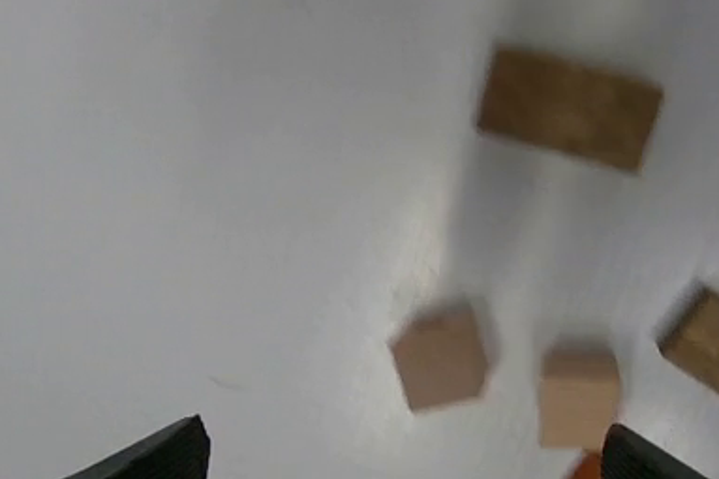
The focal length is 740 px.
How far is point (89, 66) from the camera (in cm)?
30.3
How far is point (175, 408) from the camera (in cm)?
34.4
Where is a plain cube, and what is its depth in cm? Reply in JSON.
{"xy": [438, 352], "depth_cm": 28.2}
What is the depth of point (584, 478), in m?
0.312
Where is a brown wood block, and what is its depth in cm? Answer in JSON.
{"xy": [541, 100], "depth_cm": 24.9}
